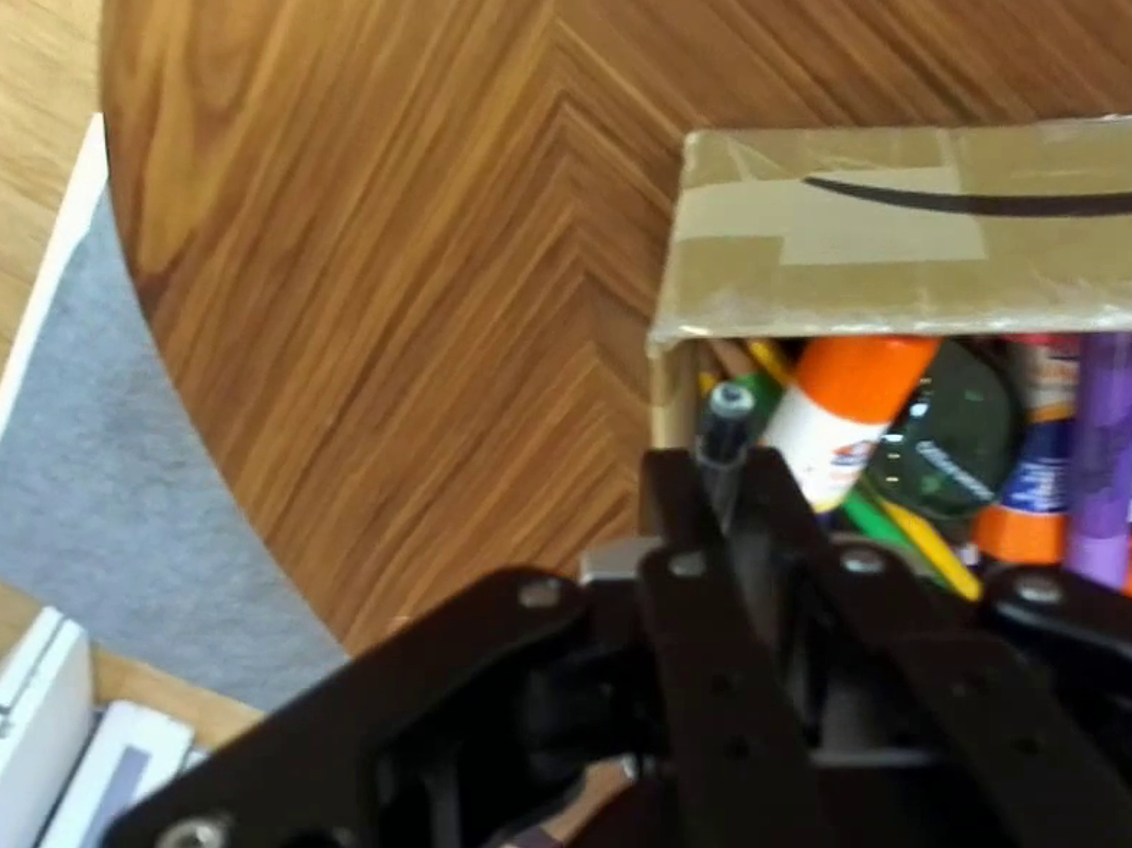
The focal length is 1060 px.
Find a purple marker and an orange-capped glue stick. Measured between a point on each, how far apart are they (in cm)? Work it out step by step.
Purple marker: at (1115, 352), depth ≈ 26.0 cm
Orange-capped glue stick: at (859, 369), depth ≈ 25.1 cm
Offset in the image plane ≈ 6.6 cm
Depth offset = 26.0 - 25.1 = 0.9 cm
Total distance = √(offset in the image plane² + depth offset²) = √(6.6² + 0.9²) = 6.7 cm
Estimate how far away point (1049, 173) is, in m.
0.268
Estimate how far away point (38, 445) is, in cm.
111.7
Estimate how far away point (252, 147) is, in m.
0.349
